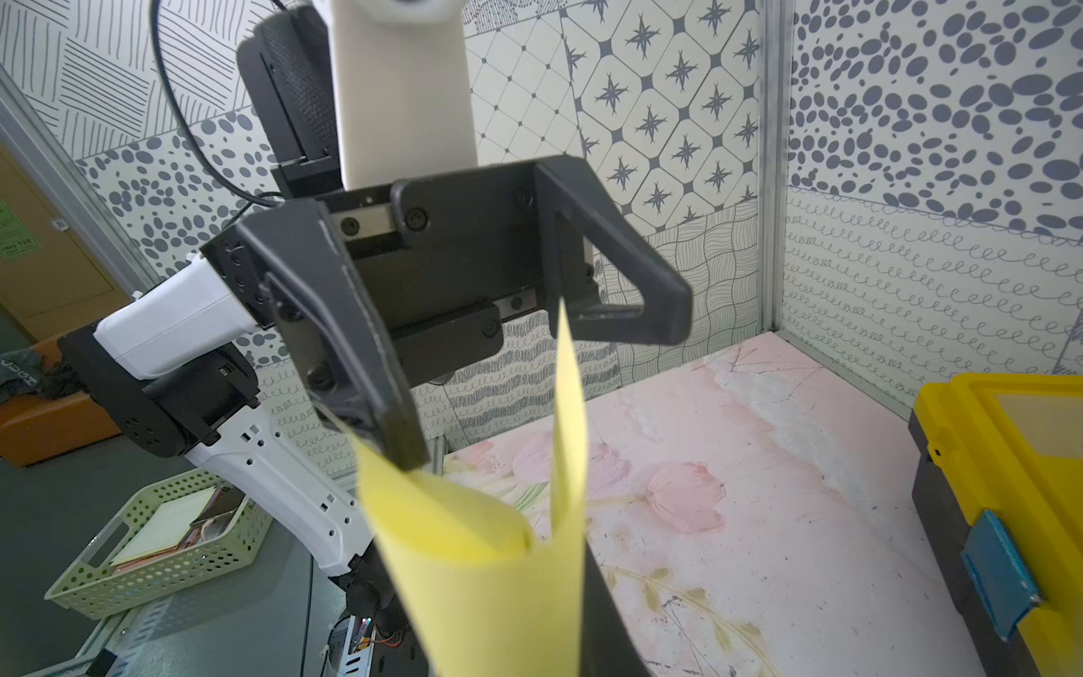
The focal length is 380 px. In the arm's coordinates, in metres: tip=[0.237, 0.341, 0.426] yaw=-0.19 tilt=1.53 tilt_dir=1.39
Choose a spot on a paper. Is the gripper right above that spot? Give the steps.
Paper: at (487, 584)
Where the gripper would land: below the picture
Error right in the picture ≈ 0.000 m
Error up in the picture ≈ -0.028 m, ignoring height (the point only appears above the landing spot because of the viewpoint)
Picture right, in the arm's axes = (cos(yaw), sin(yaw)) = (cos(-0.19), sin(-0.19)) = (0.982, -0.189)
Picture up, in the arm's axes = (-sin(yaw), cos(yaw)) = (0.189, 0.982)
Move = error right × picture right + error up × picture up = 0.000 × (0.982, -0.189) + (-0.028) × (0.189, 0.982) = (-0.005, -0.027) m
Goal = tip + move = (0.237, 0.341) + (-0.005, -0.027) = (0.232, 0.314) m
Distance to move = √((-0.005)² + (-0.027)²) = 0.027 m
Lined up (within 0.02 m)? 0.027 ≥ 0.02, so no
